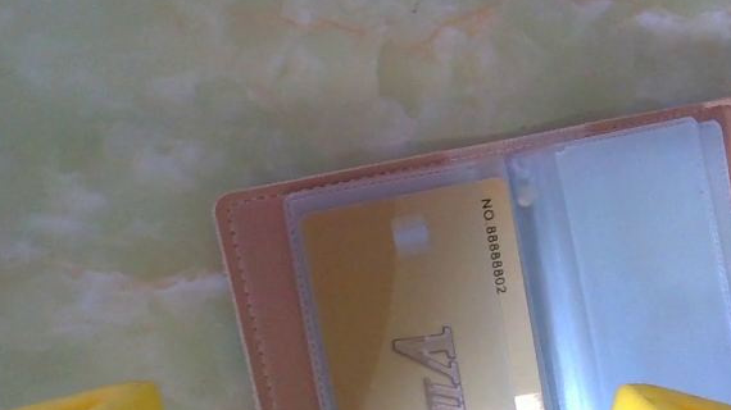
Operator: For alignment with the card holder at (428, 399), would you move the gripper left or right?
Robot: right
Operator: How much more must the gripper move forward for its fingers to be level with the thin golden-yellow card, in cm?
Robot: 3.0 centimetres
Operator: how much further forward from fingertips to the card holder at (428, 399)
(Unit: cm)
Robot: 2.3 centimetres
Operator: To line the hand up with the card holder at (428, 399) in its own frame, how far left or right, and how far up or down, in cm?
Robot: 1.1 centimetres right, 3.2 centimetres down
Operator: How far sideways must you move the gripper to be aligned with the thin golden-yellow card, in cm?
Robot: 1.0 centimetres right
